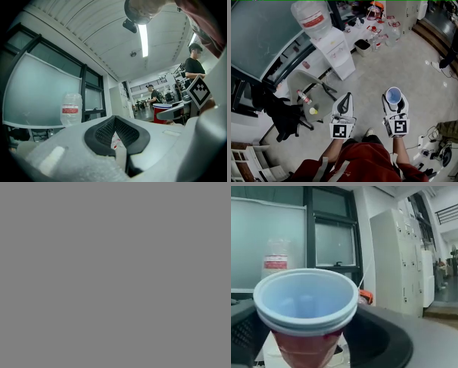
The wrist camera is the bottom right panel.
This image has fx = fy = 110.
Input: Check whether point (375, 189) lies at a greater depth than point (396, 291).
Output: Yes
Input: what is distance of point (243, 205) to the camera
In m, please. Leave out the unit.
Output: 0.86
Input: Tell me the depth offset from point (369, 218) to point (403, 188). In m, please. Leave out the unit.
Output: 0.43
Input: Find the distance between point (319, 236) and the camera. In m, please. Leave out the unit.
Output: 1.59
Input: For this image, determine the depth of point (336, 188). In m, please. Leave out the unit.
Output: 1.74
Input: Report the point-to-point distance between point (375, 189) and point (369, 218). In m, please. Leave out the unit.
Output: 0.89
